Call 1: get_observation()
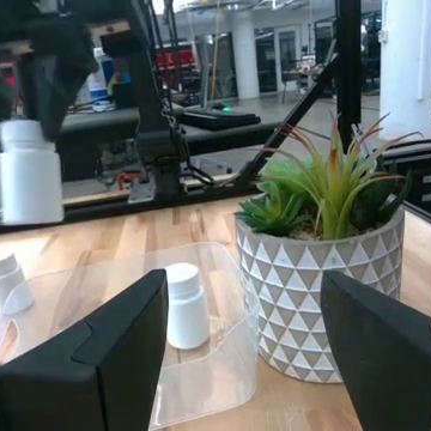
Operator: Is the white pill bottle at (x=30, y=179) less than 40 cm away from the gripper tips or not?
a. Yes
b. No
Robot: a
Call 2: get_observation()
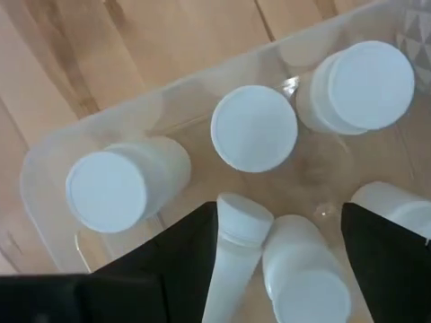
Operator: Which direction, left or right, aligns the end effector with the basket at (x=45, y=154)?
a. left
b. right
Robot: a
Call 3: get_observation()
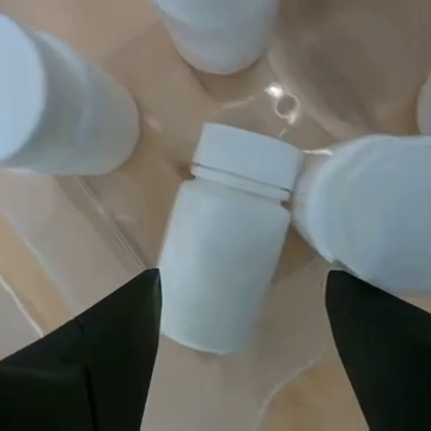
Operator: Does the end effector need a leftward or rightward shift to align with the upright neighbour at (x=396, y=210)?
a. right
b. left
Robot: a
